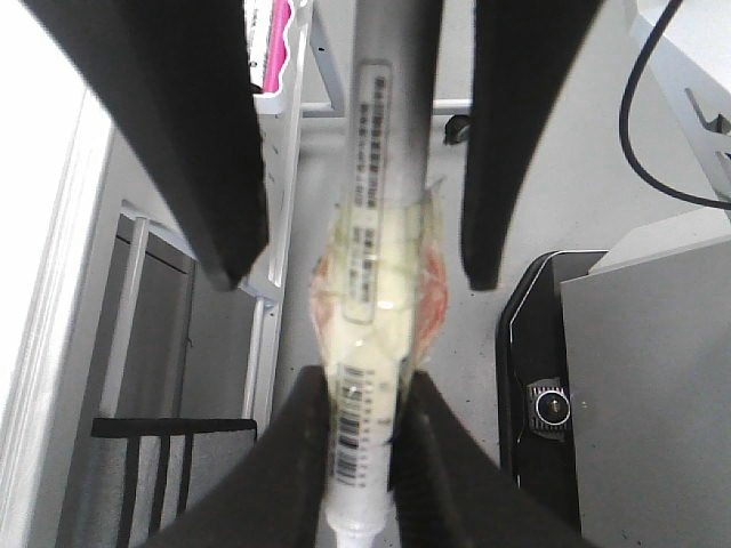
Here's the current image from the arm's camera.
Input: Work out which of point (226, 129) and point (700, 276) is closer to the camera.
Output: Point (226, 129)
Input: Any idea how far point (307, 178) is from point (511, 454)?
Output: 64.6 cm
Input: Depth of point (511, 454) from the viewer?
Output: 89.1 cm
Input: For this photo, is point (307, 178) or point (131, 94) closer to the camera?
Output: Point (131, 94)
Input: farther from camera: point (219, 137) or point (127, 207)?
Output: Point (127, 207)
